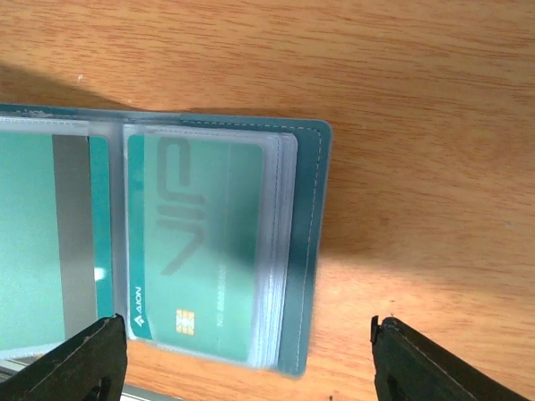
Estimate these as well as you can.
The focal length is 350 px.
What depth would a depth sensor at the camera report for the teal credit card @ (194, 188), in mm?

130

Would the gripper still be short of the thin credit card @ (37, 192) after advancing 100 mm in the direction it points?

Nope

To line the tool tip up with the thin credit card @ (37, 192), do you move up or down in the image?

up

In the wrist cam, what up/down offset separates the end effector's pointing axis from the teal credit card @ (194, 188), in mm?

up: 23

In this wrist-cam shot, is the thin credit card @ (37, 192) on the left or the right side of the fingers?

left

